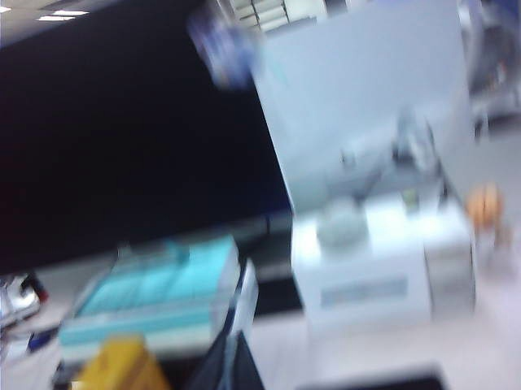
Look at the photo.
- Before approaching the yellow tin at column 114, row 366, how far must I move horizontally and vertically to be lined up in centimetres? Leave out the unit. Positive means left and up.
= 16.5, -30.3
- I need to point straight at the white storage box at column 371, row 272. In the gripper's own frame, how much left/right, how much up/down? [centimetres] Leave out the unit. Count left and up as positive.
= -14.6, -27.1
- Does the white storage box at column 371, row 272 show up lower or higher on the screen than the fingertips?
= higher
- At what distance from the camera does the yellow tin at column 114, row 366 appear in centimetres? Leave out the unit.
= 41.9
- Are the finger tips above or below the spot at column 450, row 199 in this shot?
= below
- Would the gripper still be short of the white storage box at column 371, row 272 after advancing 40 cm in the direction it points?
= no
